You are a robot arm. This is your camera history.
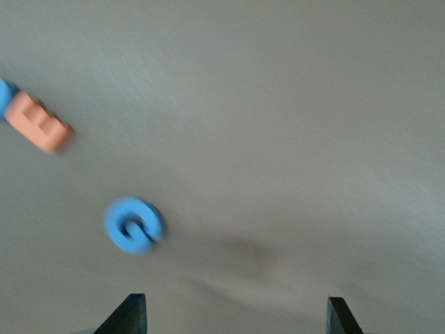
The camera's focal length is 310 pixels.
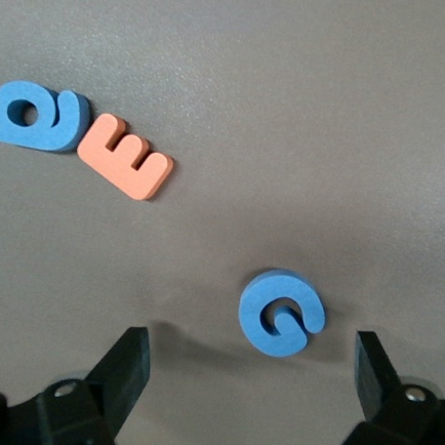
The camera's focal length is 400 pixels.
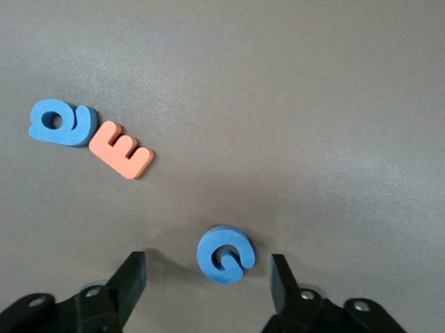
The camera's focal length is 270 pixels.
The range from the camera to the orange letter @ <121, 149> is 14.7 cm.
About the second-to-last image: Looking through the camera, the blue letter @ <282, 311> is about 15.3 cm away.
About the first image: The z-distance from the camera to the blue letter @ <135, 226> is 19.2 cm.
